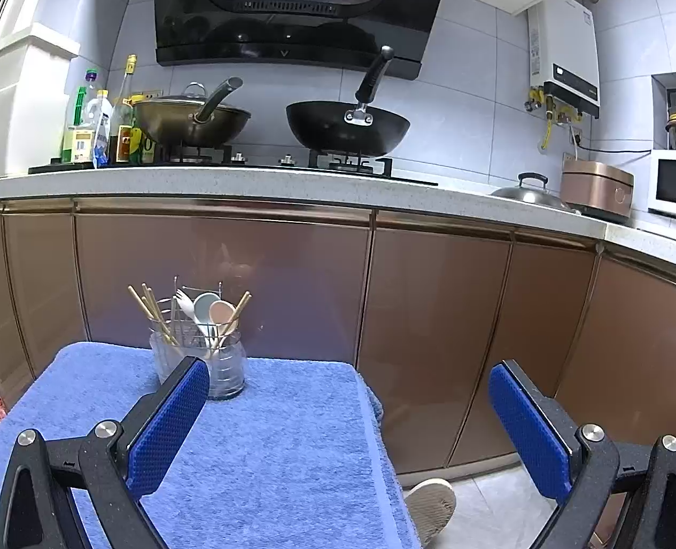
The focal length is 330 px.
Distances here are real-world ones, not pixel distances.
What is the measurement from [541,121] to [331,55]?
2.937 ft

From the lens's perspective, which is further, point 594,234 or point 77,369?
point 594,234

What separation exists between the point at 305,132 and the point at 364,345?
1.669 ft

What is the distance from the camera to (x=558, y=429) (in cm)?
6.8

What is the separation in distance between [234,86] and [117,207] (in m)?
0.29

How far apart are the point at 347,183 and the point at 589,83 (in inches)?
49.99

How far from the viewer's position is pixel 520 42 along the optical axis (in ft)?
3.14

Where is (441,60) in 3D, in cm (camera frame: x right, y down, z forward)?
(37.4, -78.0, 97.5)

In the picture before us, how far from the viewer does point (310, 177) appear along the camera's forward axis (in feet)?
1.65

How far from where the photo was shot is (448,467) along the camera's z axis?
2.527 ft

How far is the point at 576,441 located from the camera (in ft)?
0.20

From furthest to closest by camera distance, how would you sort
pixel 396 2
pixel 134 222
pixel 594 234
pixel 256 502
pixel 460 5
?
1. pixel 460 5
2. pixel 396 2
3. pixel 594 234
4. pixel 134 222
5. pixel 256 502

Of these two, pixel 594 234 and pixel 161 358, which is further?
pixel 594 234

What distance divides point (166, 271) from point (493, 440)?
901 mm

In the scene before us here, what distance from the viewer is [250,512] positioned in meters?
0.28

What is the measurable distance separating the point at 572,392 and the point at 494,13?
4.631ft

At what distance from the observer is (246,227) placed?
1.720 ft

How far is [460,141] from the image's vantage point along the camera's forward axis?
1076 mm

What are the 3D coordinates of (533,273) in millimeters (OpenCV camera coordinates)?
(420, 0, 620)

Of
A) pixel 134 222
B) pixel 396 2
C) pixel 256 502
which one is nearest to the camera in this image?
pixel 256 502

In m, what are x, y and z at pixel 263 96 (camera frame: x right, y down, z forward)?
(-0.253, -0.586, 0.959)

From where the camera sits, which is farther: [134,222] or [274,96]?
[274,96]

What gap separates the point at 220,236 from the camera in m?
0.52
